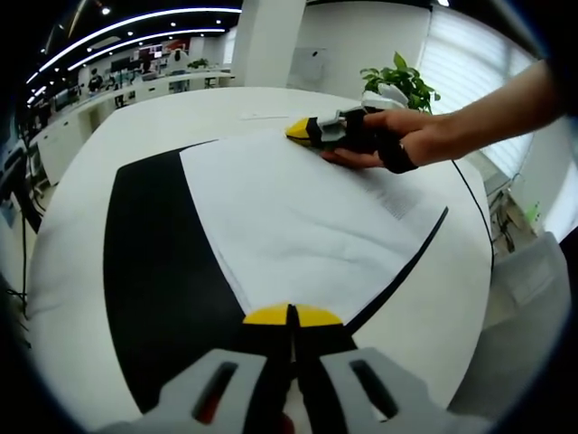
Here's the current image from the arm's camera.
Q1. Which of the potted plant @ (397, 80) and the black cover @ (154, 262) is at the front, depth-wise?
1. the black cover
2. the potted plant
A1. 1

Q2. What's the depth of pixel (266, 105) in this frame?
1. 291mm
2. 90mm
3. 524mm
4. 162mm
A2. 3

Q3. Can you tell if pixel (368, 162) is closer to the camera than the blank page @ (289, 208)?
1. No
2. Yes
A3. 1

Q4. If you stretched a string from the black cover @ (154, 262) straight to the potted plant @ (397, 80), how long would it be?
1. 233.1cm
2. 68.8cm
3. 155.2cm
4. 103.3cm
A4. 4

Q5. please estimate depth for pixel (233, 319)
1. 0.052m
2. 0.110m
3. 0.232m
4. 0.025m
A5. 2

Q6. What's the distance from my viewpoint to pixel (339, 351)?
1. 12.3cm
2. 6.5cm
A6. 2

